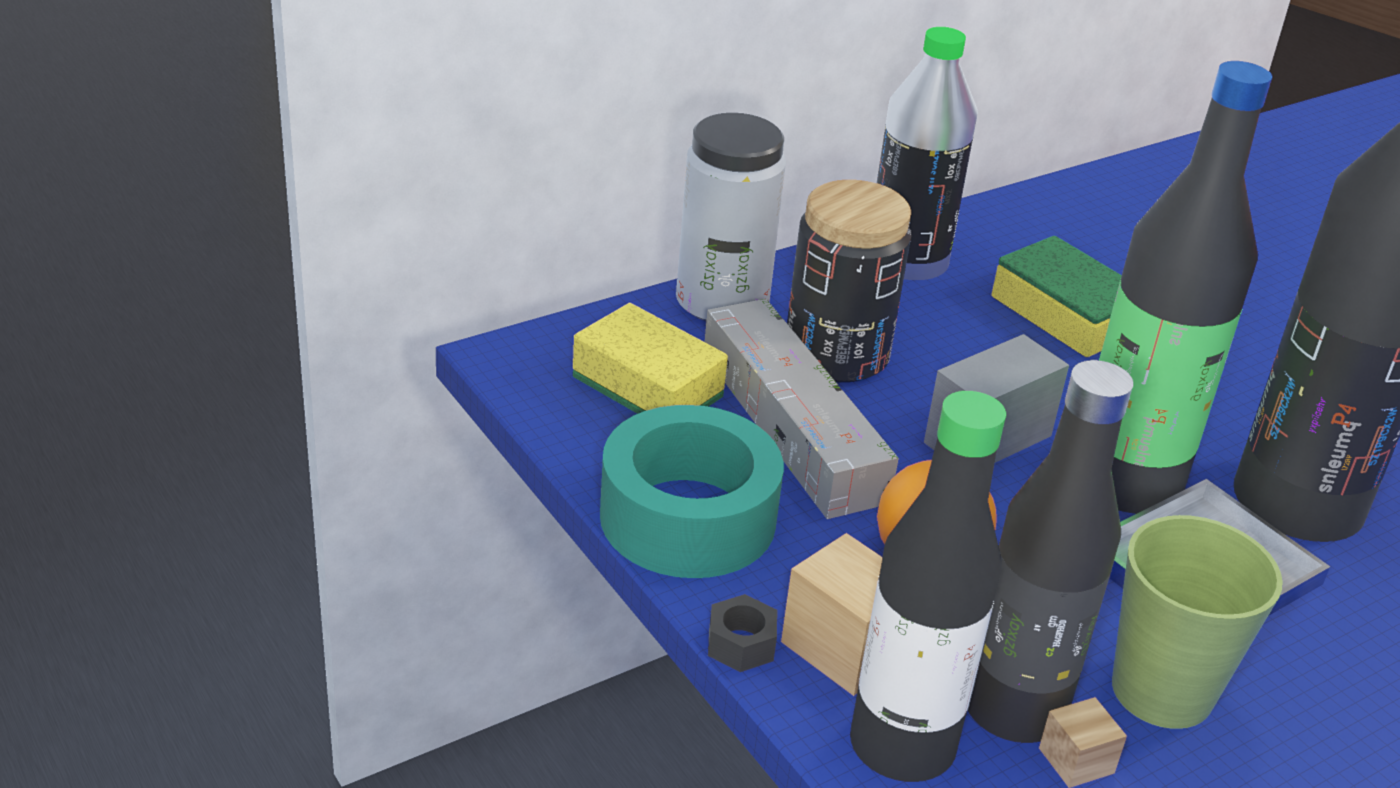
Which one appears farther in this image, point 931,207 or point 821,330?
point 931,207

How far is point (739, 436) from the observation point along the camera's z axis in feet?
3.515

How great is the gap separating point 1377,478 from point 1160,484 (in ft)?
0.448

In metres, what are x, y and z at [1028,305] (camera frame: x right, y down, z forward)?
(0.251, -0.068, 1.286)

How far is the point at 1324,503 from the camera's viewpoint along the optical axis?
108.7 centimetres

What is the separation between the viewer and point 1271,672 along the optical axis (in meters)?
1.004

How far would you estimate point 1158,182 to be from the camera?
58.66 inches

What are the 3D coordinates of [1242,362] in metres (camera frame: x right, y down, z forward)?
(0.408, -0.024, 1.269)

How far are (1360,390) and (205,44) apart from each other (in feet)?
8.517

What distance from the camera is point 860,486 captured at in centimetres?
108.1

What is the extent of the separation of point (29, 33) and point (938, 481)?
9.164 feet

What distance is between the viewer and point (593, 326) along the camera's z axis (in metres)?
1.178

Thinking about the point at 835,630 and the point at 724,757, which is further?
the point at 724,757

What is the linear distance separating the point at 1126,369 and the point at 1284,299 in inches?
13.85

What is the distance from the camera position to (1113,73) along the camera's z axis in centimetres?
184.6

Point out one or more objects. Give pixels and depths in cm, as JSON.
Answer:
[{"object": "bottle", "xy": [930, 149], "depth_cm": 126.0}, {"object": "cube", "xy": [1082, 742], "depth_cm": 90.7}]

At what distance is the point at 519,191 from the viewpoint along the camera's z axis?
4.859ft

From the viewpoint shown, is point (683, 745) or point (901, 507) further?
point (683, 745)
